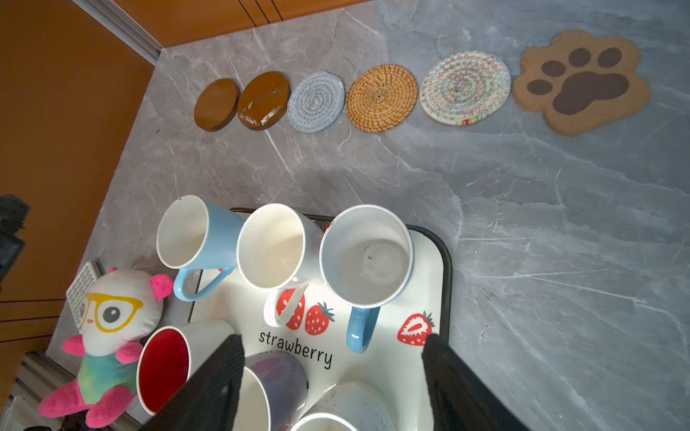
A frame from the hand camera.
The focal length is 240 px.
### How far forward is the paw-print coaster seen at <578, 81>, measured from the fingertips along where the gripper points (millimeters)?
240 millimeters

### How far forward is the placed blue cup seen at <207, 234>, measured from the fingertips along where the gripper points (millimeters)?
171 millimeters

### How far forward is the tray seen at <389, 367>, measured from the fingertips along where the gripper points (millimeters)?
104 millimeters

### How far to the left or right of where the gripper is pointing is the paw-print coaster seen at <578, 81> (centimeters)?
Right by 27.8 centimeters

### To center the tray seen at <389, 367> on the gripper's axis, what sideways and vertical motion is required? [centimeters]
Right by 6.1 centimeters / down by 18.1 centimeters

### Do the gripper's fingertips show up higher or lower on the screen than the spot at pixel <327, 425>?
Higher

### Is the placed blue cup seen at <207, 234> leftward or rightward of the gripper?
Left

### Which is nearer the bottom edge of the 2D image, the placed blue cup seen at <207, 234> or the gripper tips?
The gripper tips

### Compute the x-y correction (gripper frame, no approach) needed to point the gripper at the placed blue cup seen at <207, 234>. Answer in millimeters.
Left by 143 millimeters / down by 59 millimeters

